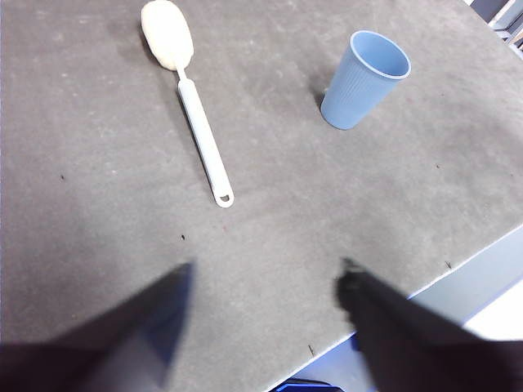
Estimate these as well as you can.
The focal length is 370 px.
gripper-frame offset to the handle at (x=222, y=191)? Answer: left: 0.047 m / down: 0.059 m / forward: 0.250 m
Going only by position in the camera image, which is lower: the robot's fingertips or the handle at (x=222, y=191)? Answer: the robot's fingertips
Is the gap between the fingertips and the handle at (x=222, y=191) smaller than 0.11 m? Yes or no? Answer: no
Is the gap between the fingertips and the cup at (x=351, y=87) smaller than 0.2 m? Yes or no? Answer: no
